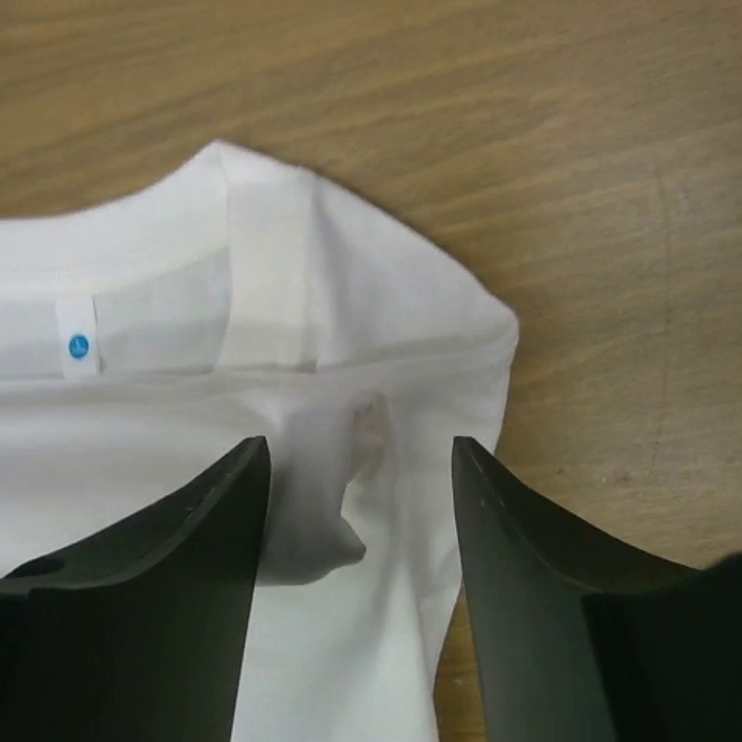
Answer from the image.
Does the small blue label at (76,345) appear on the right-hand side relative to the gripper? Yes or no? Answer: No
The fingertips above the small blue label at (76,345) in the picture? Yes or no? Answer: No
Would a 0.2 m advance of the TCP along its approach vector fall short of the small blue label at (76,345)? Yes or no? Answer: No
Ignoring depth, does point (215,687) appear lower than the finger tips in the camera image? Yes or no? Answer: Yes
